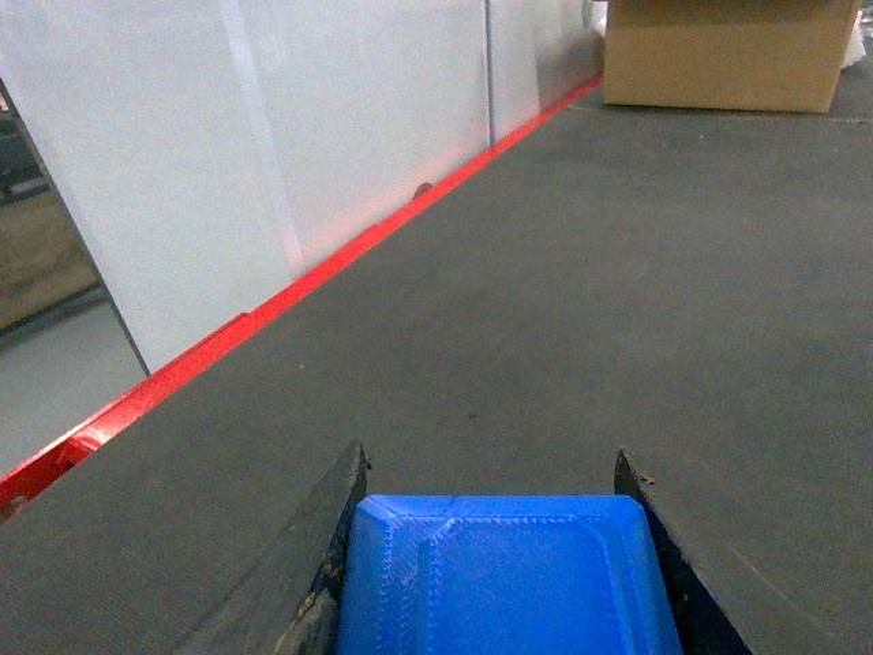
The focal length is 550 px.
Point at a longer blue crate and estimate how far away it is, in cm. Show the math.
Position in the image: (471, 573)
Edges: (347, 575), (660, 575)
Apparent size = 660 - 347 = 313 px
Actual size ~ 4.1 cm
Distance from the camera = focal length * actual size / apparent size = 550 * 4.1 / 313 = 7.2 cm
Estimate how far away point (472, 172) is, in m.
0.973
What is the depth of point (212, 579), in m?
0.345
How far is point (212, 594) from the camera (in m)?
0.337
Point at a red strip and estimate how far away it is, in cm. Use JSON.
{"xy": [32, 476], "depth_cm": 45.0}
